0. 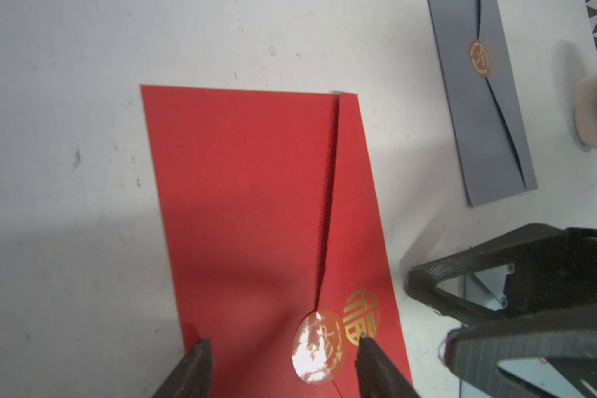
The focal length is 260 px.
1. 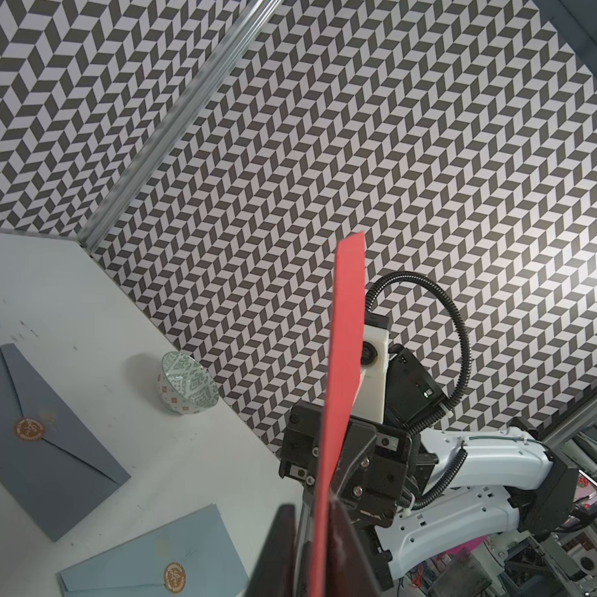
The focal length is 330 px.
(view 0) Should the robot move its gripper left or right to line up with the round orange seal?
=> right
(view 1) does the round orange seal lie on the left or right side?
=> left
